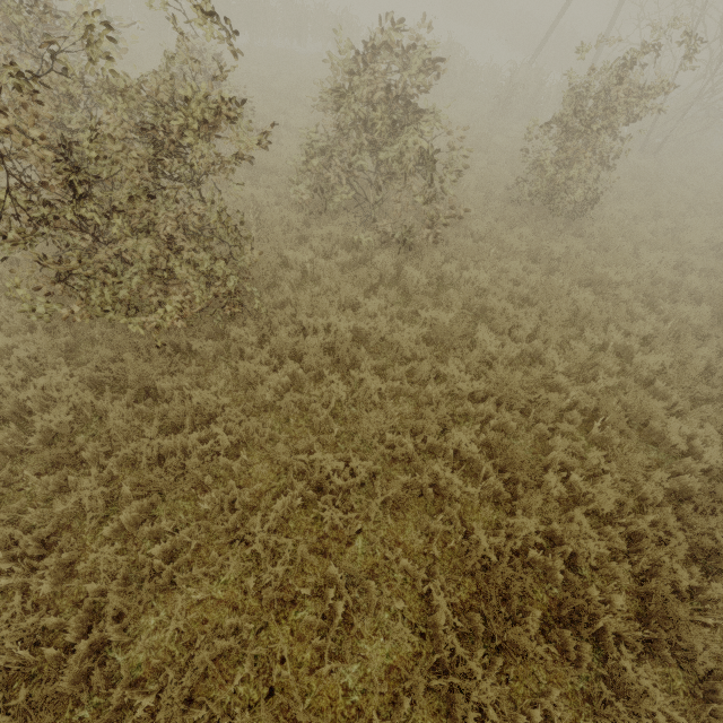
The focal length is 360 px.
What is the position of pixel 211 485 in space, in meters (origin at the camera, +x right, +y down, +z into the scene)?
(-1.92, 1.58, 4.63)

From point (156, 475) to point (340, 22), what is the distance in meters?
23.5

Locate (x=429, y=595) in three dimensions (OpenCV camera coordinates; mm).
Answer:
(795, 2728, 4207)

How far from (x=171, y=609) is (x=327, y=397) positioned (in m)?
3.22

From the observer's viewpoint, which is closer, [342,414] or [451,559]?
[451,559]

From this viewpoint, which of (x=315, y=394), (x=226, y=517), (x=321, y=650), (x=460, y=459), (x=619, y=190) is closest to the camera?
(x=321, y=650)

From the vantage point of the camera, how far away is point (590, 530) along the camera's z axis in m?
4.77

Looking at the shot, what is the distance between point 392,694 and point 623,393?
5.73 metres

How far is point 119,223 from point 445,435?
4796mm

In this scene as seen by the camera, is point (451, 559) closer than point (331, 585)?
No

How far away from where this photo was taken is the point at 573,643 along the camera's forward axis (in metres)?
3.99

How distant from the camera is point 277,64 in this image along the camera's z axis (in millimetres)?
15266

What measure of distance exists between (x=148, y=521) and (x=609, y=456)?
21.6 ft

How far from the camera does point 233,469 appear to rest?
4.90 meters

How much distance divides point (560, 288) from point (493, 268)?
165cm

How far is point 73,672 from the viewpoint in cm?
330

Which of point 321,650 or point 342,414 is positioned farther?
point 342,414

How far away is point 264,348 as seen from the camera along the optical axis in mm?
5773

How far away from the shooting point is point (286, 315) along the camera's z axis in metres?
6.24

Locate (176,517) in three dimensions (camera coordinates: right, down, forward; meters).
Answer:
(-2.15, 1.82, 4.21)

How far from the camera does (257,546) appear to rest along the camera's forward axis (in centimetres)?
404

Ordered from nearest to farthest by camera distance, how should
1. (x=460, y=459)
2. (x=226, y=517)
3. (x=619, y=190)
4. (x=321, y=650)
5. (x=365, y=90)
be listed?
(x=321, y=650) < (x=226, y=517) < (x=460, y=459) < (x=365, y=90) < (x=619, y=190)

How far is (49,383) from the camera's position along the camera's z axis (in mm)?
4859
